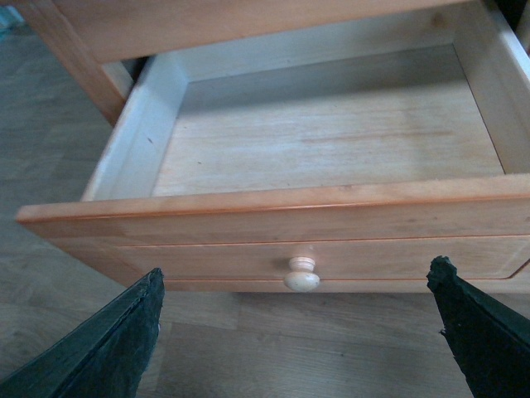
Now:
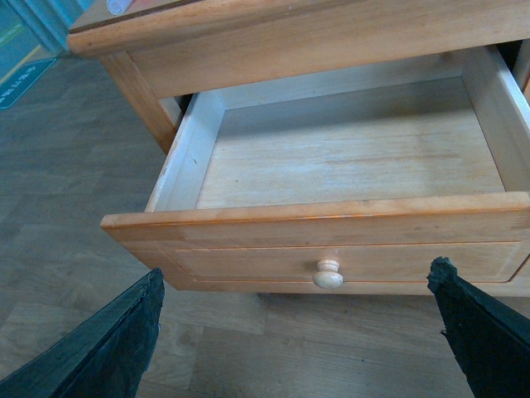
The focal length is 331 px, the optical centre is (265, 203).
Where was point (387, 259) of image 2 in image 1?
[373, 255]
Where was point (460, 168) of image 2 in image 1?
[452, 147]
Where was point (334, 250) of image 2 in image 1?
[309, 246]
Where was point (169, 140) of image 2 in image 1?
[117, 114]
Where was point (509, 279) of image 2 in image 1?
[511, 276]
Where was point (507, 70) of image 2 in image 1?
[510, 31]
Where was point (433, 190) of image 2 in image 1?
[423, 172]
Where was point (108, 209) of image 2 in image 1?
[67, 195]
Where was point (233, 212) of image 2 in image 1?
[181, 201]
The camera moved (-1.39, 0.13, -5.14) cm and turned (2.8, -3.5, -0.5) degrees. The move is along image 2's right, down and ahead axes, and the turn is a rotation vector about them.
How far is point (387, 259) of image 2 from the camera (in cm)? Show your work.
Same point in image 1: (373, 255)
Lens distortion: small
With the camera's turn undone = (373, 255) rotated by (-2.8, 3.5, 0.5) degrees = (396, 274)
Disparity in y = 274 - 259 = 15 px
Pixels from centre = 274 - 203 = 71 px
Depth = (focal length · move down - pixels from centre · move ahead) / disparity = (331 · 0.13 - 71 · (-5.14)) / 15 = (43.03 - (-364.94)) / 15 = 407.97 / 15 = 27.2 cm
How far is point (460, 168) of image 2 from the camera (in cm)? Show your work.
Same point in image 1: (452, 147)
Lens distortion: small
With the camera's turn undone = (452, 147) rotated by (-2.8, 3.5, 0.5) degrees = (479, 164)
Disparity in x = 479 - 460 = 19 px
Pixels from centre = 479 - 265 = 214 px
Depth = (focal length · move right - pixels from centre · move ahead) / disparity = (331 · (-1.39) - 214 · (-5.14)) / 19 = (-460.09 - (-1099.96)) / 19 = 639.87 / 19 = 33.7 cm
